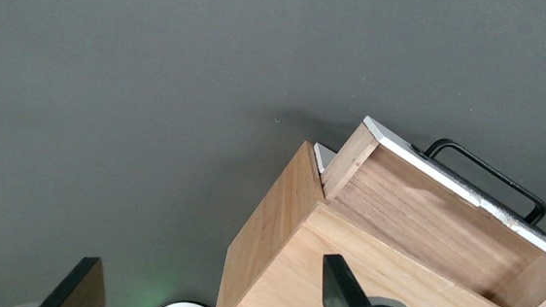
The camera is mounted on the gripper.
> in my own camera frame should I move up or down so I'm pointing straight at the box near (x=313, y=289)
down
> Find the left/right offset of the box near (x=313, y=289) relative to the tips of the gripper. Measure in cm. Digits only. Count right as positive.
10.1
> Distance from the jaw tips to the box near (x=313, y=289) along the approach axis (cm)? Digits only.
27.8
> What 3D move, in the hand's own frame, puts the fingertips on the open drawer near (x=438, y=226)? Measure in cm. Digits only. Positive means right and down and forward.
(27.5, 8.4, 32.5)
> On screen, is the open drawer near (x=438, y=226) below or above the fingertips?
above
